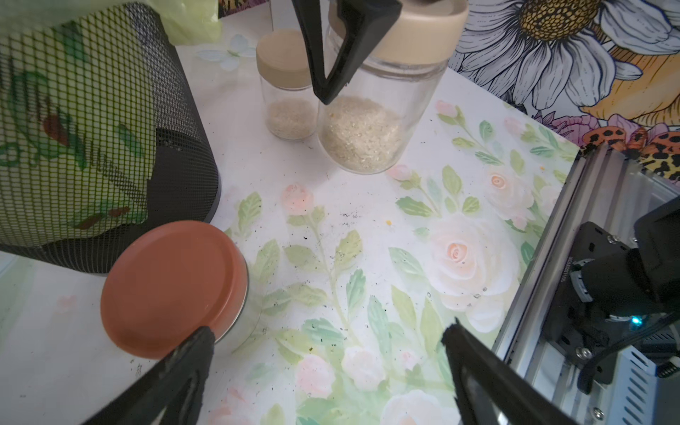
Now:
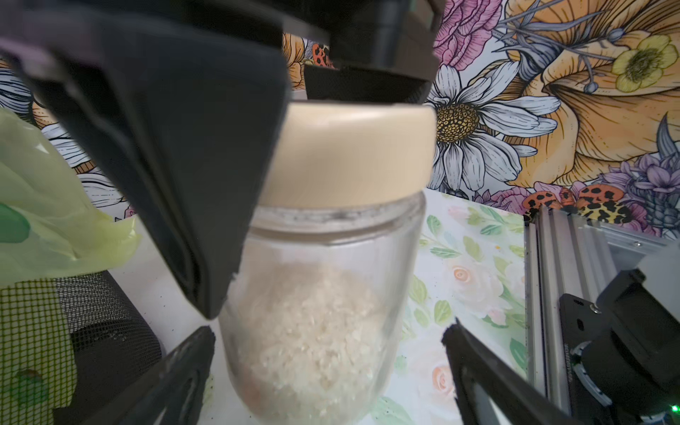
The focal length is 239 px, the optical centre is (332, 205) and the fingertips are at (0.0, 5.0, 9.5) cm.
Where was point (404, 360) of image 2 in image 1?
[427, 231]
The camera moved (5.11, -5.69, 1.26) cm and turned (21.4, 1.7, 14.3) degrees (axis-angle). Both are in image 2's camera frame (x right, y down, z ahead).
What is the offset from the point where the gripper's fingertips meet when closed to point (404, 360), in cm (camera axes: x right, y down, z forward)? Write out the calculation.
In image 1: (427, 231)
Lens distortion: small, but non-square pixels can throw off triangulation
Depth ≈ 28.3 cm
Right of the camera ≈ 8.5 cm
Down from the camera ≈ 17.2 cm
From the fingertips = (right, down, depth) - fingertips = (8.5, 17.2, 28.3) - (0.0, 5.0, 9.5) = (8.5, 12.2, 18.8) cm
Is that point where the fingertips would close? no
